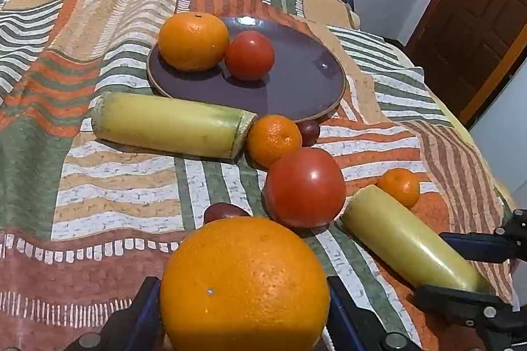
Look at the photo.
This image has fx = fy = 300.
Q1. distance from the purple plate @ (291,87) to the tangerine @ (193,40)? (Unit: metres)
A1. 0.103

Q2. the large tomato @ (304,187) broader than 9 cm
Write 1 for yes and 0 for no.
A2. 0

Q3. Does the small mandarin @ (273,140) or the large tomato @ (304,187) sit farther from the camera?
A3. small mandarin

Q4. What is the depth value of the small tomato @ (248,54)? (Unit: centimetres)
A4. 23.7

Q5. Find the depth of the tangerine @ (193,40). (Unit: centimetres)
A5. 22.7

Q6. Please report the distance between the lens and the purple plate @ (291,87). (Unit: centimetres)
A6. 26.9

